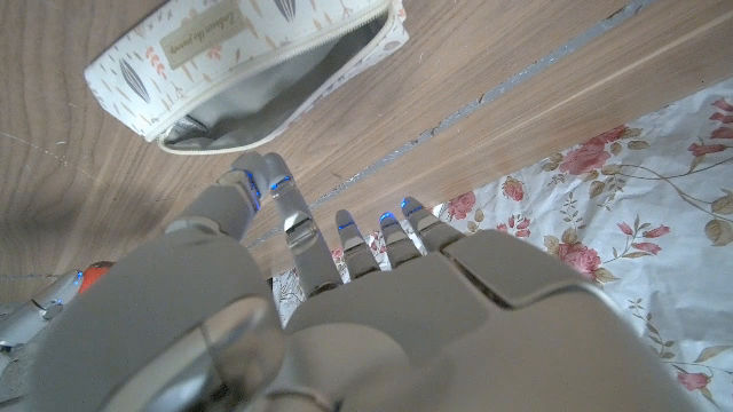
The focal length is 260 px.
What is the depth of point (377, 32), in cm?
14.9
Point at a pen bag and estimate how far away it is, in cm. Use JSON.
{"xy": [263, 63], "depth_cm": 14.0}
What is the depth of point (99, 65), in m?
0.156
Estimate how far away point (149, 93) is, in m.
0.157
